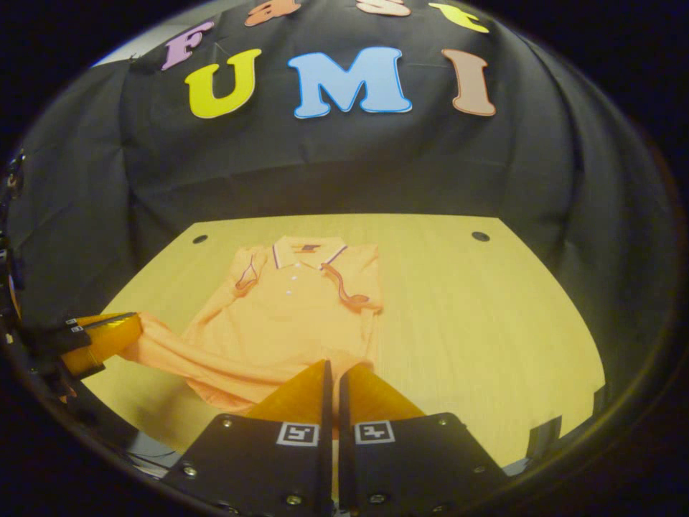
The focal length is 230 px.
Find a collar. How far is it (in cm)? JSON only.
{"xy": [311, 250], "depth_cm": 51.2}
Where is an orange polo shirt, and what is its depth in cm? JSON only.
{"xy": [289, 313], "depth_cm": 36.7}
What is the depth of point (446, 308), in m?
0.345
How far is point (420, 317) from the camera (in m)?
0.338
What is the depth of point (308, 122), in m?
0.563
